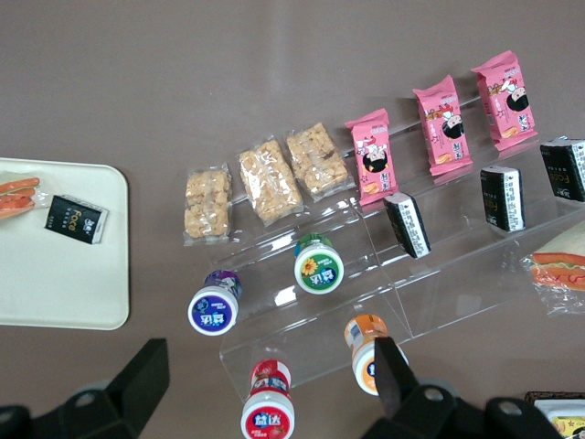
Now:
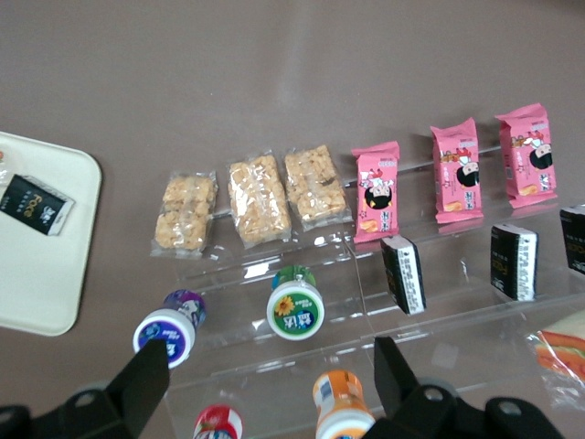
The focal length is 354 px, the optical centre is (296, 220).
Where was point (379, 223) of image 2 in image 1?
[380, 184]
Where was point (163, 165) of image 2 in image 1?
[179, 165]
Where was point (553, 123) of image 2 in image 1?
[524, 66]
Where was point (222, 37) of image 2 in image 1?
[211, 40]
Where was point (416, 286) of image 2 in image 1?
[419, 233]
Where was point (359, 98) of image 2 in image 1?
[344, 73]
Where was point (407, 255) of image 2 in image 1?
[407, 207]
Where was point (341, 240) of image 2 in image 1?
[348, 205]
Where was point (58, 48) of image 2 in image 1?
[67, 76]
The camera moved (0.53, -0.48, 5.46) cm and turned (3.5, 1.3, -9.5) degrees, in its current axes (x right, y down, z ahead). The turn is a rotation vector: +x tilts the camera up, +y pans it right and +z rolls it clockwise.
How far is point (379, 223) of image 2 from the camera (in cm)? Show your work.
Match in image 1: (380, 184)
Lens distortion: small
Corrected for the turn = (380, 184) rotated by (-3.5, -1.3, 9.5) degrees = (374, 219)
Shift in x = 374 − 379 = -5 px, too small to triangulate
Depth by eye ≈ 43.4 cm
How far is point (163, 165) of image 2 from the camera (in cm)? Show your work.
Match in image 1: (179, 165)
Lens distortion: small
Corrected for the turn = (179, 165) rotated by (-3.5, -1.3, 9.5) degrees = (180, 167)
Shift in x = 180 − 163 = 17 px
Pixels from centre = 180 − 296 = -116 px
Depth = (focal length × move right − pixels from centre × move ahead) ÷ shift = (354 × 0.53 − (-116) × 5.46) ÷ 17 = (187.62 − (-633.36)) ÷ 17 = 820.98 ÷ 17 = 48.3 cm
